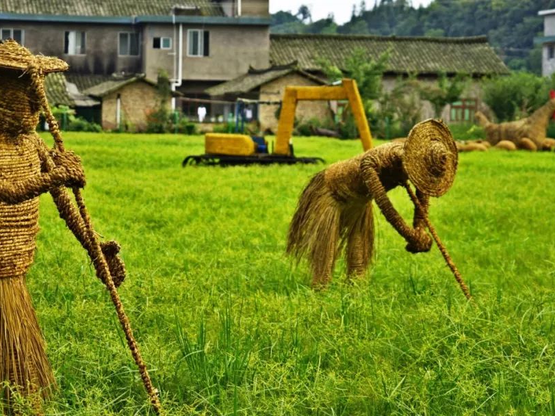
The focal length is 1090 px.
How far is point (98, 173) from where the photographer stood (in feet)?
59.7

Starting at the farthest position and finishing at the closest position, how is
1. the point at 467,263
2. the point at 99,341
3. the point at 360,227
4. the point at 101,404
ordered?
the point at 467,263
the point at 360,227
the point at 99,341
the point at 101,404

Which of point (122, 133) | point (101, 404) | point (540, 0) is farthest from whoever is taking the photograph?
point (540, 0)

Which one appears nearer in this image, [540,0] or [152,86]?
[152,86]

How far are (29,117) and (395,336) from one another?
267 centimetres

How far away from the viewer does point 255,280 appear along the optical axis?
8.86 meters

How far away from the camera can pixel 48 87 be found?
39.7m

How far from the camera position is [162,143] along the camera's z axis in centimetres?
2895

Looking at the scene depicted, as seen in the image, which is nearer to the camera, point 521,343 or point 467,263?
point 521,343

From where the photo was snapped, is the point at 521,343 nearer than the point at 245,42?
Yes

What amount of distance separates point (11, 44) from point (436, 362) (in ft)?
9.63

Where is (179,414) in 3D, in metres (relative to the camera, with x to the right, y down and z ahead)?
(-0.44, 0.94, 4.95)

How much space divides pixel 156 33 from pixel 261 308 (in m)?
38.6

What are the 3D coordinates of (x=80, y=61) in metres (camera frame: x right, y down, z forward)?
(-8.20, -6.11, 45.27)

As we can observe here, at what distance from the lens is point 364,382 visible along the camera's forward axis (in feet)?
19.0

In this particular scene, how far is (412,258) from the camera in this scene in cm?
1053

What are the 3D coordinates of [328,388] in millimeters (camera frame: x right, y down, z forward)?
(259, 921, 5585)

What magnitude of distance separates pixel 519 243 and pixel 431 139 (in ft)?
14.5

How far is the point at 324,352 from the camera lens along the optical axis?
6.32m

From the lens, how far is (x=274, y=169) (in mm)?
20363

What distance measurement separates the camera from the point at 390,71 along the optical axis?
152 ft

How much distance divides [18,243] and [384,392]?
196cm

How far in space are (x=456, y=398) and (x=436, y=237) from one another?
2.30m
